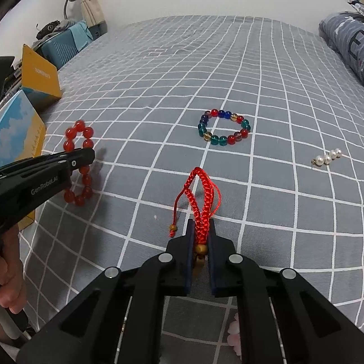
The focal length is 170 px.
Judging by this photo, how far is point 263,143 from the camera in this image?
7.04 inches

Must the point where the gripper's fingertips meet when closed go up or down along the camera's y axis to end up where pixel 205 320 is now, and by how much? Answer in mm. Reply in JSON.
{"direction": "down", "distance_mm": 73}

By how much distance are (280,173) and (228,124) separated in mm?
90

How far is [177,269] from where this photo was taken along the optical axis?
6.9cm

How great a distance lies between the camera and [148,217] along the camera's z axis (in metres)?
0.153

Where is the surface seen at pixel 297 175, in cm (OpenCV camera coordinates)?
(12.0, -0.6, 15.0)

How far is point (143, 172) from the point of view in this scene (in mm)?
179

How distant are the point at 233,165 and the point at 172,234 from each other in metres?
0.089

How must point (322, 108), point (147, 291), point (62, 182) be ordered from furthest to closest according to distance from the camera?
point (322, 108) → point (62, 182) → point (147, 291)

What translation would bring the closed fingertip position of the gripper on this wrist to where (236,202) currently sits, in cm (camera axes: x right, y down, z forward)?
(3.2, -1.8, 2.0)

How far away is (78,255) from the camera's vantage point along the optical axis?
5.64 inches

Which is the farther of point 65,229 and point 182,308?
point 65,229

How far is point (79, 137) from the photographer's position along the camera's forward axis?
23.5cm

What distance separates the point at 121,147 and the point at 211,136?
0.109 metres

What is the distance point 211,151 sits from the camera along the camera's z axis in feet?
0.597

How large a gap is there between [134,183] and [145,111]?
127 millimetres

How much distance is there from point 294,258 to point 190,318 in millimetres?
101

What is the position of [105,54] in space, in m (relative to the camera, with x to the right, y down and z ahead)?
(-0.368, -0.571, 0.567)

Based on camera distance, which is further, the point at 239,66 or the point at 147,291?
the point at 239,66

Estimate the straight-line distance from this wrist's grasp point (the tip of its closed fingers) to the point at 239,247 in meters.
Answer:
0.035

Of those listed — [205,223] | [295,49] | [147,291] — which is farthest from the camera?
[295,49]

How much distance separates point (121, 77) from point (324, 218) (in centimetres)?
47.8

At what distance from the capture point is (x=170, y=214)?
0.152 m

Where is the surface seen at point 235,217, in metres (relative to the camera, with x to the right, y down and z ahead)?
(0.045, 0.031, 0.142)

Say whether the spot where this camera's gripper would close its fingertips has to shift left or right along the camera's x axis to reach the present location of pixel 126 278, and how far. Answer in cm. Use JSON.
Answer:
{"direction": "left", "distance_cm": 4.2}

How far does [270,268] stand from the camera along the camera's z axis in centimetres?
11.5

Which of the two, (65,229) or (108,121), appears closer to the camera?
(65,229)
